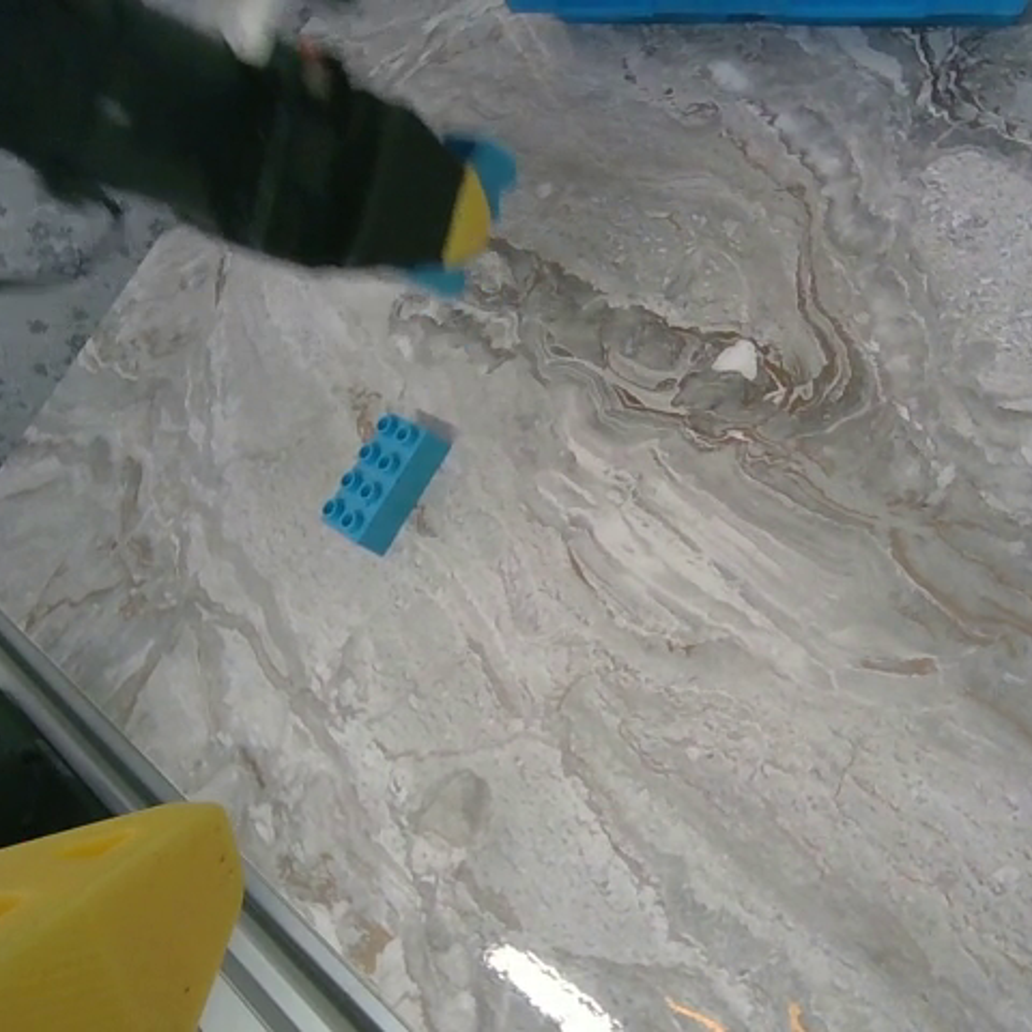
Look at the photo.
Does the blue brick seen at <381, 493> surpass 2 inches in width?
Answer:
No
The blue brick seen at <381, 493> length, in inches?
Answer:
2.5
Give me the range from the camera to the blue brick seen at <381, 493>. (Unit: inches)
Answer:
15.6
